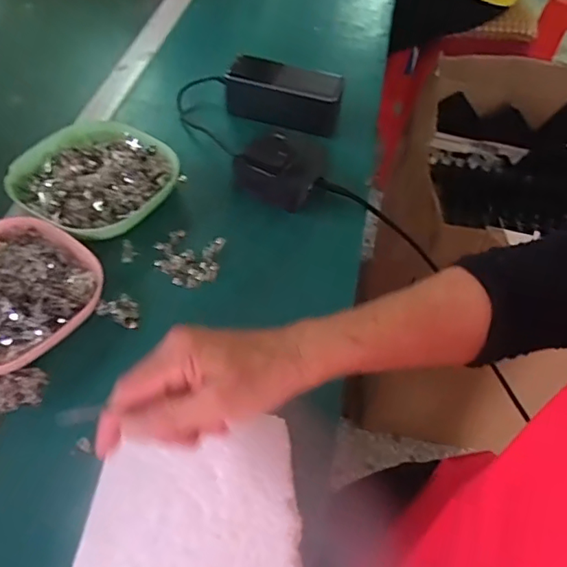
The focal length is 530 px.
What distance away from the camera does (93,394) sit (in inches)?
16.35

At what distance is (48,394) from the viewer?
1.326 feet

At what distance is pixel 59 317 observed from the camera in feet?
1.357

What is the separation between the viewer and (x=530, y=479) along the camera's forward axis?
272 mm

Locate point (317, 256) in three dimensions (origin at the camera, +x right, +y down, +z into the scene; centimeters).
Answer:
(3.3, -2.6, 51.6)

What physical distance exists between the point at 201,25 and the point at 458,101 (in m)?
0.541

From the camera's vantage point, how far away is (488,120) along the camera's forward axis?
109.1 cm

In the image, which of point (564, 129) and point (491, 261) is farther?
point (564, 129)

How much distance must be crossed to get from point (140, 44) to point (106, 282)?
0.399m

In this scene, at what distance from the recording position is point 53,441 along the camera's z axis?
394 millimetres

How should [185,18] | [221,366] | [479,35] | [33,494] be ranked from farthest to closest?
[479,35]
[185,18]
[33,494]
[221,366]

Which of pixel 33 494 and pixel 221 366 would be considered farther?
pixel 33 494

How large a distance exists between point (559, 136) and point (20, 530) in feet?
3.747

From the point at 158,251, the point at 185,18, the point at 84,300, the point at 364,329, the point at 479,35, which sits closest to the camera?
the point at 364,329

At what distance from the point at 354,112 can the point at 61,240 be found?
364 mm

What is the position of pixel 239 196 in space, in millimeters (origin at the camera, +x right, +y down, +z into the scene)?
(-44, -87, 535)

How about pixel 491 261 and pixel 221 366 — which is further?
pixel 491 261

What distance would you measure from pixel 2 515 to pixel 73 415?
3.06 inches

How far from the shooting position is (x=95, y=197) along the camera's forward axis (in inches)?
19.65

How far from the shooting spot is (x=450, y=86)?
3.362ft

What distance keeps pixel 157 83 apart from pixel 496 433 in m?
0.979

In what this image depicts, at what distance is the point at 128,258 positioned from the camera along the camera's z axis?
487 mm

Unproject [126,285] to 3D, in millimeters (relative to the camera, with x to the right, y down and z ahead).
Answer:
(-136, 1, 462)
